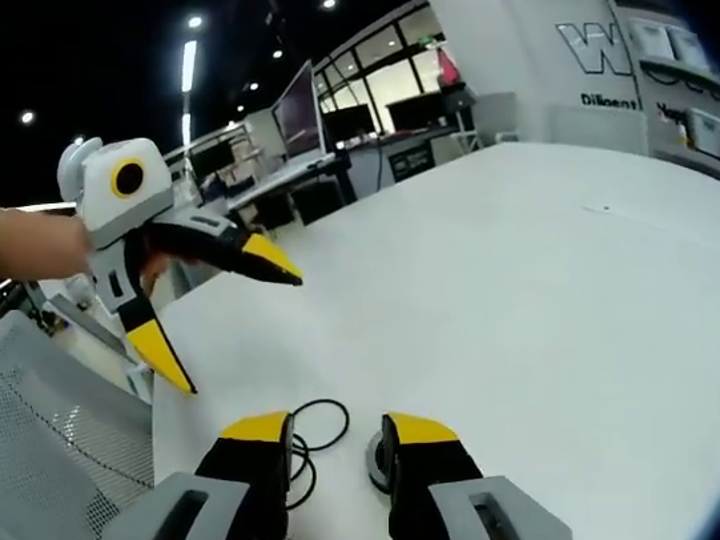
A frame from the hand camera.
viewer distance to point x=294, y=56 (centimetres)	57.6
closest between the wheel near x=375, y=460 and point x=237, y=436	point x=237, y=436
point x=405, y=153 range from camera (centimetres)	186.3
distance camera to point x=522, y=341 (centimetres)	17.6
